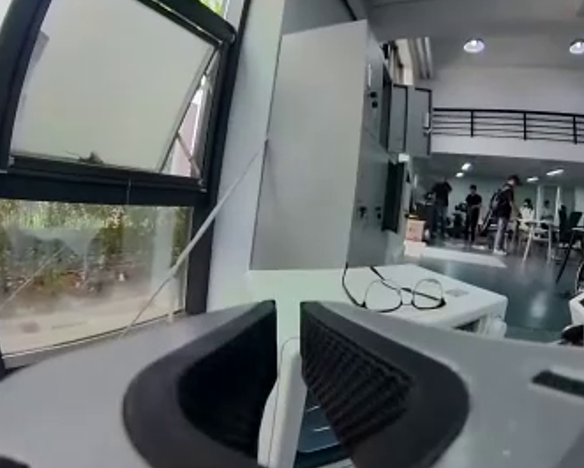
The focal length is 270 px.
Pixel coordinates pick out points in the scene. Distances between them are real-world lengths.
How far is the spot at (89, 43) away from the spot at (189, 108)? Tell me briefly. The distance is about 59.7 cm.
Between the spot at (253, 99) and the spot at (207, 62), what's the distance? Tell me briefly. I get 35.9 cm.
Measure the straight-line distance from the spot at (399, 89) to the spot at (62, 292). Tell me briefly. Looks like 190.4 cm.
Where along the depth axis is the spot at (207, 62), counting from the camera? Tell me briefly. About 112.9 cm from the camera.
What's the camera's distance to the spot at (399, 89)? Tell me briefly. The depth is 131.5 cm.
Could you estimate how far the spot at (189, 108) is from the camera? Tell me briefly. Approximately 122.4 cm.
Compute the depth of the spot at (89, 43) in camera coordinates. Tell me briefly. The camera is 67.8 cm from the spot at (89, 43).
